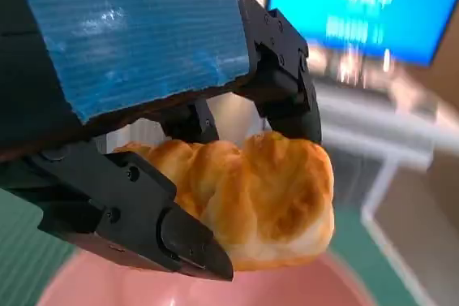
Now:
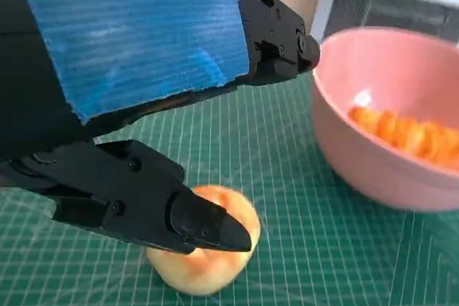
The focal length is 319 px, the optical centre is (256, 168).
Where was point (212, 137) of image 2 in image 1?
out of view
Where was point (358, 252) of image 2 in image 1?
out of view
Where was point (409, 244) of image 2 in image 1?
out of view
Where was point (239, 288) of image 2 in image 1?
out of view
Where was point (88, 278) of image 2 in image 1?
out of view
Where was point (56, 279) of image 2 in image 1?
out of view
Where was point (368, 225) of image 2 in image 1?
out of view
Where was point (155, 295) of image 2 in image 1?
out of view
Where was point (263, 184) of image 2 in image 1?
out of view
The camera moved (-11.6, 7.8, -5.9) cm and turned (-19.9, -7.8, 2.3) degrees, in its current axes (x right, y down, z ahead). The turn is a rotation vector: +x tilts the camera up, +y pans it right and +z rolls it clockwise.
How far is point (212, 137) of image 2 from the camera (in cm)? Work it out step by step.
Same point in image 1: out of view, so can't triangulate
Depth by eye ~ 32.1 cm
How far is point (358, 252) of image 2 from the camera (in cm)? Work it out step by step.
Same point in image 1: out of view, so can't triangulate
Depth by eye ~ 25.3 cm
